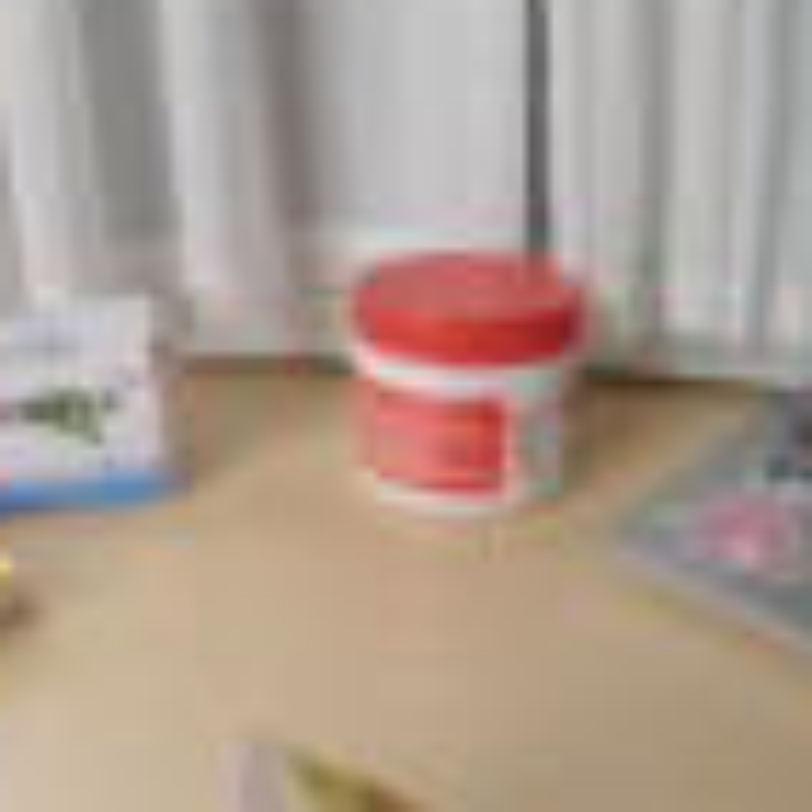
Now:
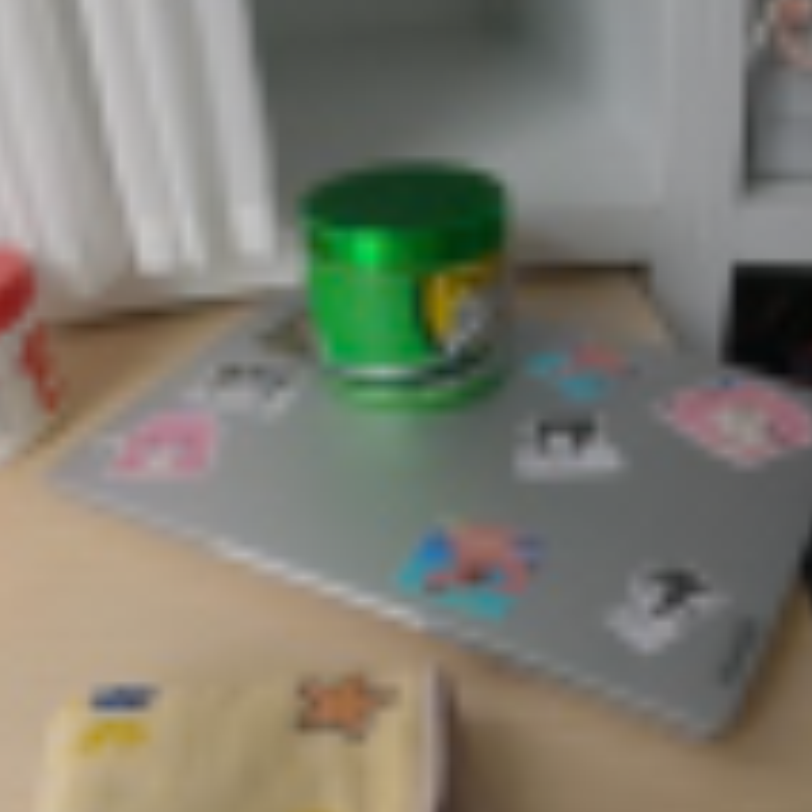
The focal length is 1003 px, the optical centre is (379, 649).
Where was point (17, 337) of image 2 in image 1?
[566, 368]
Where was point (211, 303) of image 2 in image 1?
[715, 384]
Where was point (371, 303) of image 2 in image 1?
out of view
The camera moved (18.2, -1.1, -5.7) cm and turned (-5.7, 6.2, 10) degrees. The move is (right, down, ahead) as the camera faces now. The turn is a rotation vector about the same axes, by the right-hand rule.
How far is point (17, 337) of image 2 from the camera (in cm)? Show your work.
In image 1: (566, 368)
Lens distortion: too large to triangulate
Depth by eye ≈ 43.9 cm
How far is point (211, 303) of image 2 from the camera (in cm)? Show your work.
In image 1: (715, 384)
Lens distortion: too large to triangulate
Depth by eye ≈ 55.9 cm
